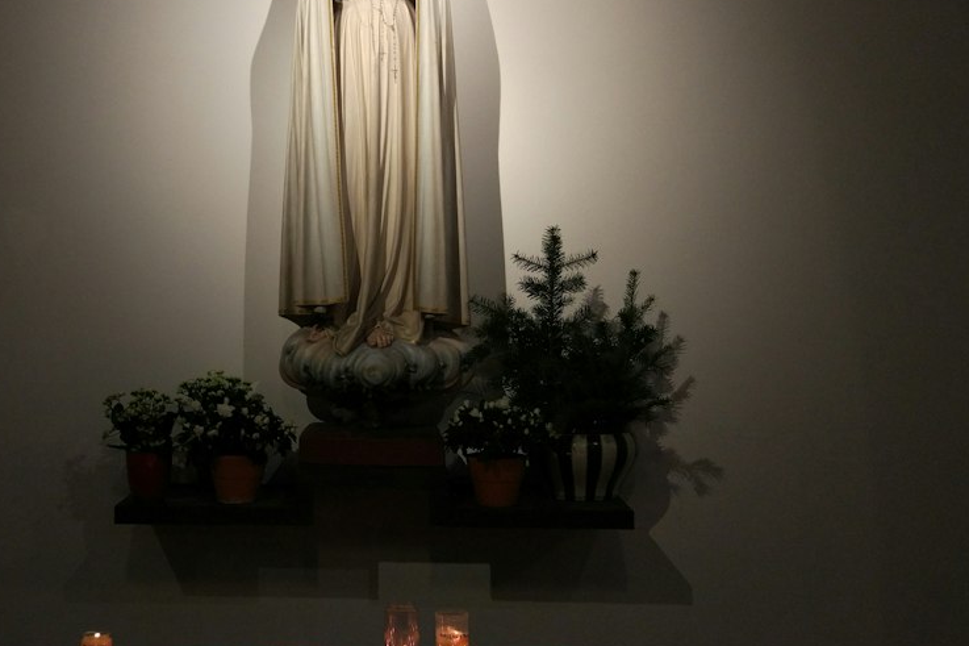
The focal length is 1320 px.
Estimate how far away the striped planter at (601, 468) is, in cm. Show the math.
Endpoints: (556, 454), (635, 454)
Actual size ≈ 22.0 cm
Size in pixels = 635 - 556 = 79 px
Distance from the camera = focal length · actual size / size in pixels = 1320 · 22.0 / 79 = 367.6 cm
